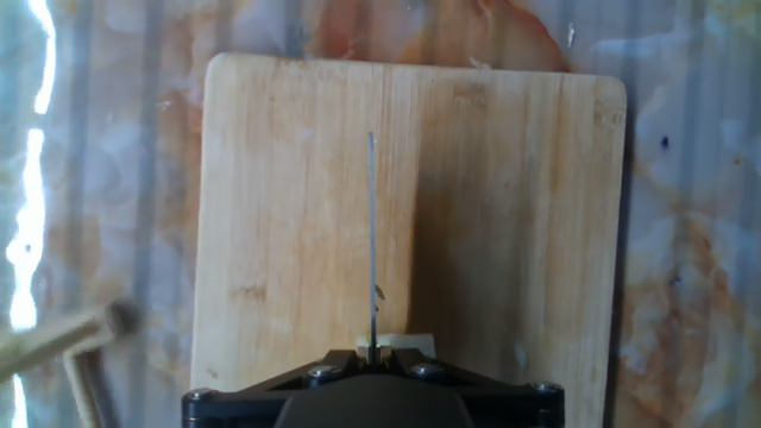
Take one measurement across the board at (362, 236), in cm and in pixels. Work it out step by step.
Actual span ≈ 23.5 cm
Edge pixels: (199, 226), (614, 253)
Span in the image = √((614 − 199)² + (253 − 226)²) = 416 px
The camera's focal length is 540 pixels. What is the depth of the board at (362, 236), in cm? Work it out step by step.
Distance from the camera = focal length × actual span / span in the image = 540 × 23.5 / 416 = 30.5 cm
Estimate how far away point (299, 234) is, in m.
0.30
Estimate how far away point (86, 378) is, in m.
0.32
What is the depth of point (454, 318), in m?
0.31
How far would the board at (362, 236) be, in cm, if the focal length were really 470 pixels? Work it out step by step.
Distance from the camera = focal length × actual span / span in the image = 470 × 23.5 / 416 = 26.6 cm
